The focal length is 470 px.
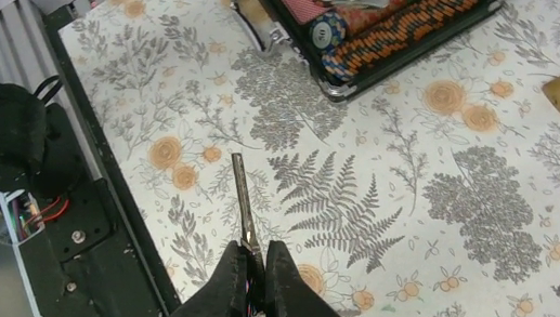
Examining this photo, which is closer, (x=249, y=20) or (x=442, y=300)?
(x=442, y=300)

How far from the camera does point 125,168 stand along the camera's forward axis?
1.735ft

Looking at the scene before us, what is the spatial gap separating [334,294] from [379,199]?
0.336 feet

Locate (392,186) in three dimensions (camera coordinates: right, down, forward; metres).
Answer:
(0.109, 0.028, 0.462)

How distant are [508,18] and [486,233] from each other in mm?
235

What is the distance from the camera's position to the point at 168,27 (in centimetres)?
59.7

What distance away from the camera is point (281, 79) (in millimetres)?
534

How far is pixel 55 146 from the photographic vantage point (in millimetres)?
498

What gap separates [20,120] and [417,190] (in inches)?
15.01

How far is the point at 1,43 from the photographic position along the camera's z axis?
64.5cm

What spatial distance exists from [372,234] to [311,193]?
0.073 m

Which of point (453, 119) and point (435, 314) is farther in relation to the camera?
point (453, 119)

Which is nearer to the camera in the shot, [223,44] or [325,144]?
[325,144]

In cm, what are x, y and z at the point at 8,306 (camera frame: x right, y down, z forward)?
(-29.8, 16.2, 48.7)

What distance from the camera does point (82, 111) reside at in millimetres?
574

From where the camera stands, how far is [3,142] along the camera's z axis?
40.8 cm

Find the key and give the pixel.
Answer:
(243, 197)

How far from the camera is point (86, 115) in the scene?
571 mm
